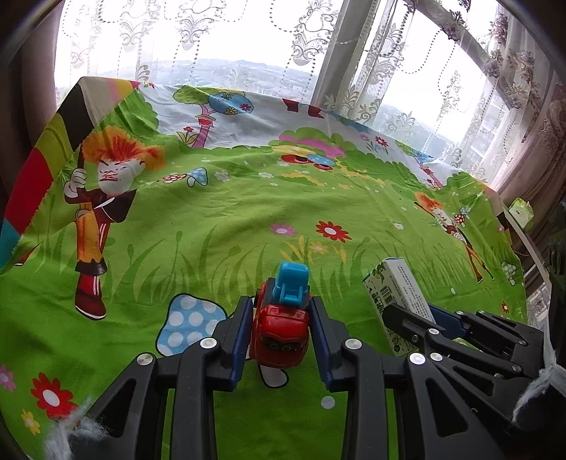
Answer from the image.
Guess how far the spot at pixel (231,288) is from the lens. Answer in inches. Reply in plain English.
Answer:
6.3 inches.
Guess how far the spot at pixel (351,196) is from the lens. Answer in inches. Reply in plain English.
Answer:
12.2 inches.
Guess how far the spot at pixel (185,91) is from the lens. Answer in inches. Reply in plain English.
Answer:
13.7 inches.
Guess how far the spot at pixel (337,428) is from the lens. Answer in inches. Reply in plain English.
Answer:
4.0 inches.
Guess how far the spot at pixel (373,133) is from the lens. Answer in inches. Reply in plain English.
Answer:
19.8 inches.
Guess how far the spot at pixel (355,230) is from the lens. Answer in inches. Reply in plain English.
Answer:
9.8 inches.
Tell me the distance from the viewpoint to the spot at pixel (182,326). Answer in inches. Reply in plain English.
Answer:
Estimated at 5.1 inches.
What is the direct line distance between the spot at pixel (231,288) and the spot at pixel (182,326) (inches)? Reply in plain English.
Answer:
It's about 1.9 inches.
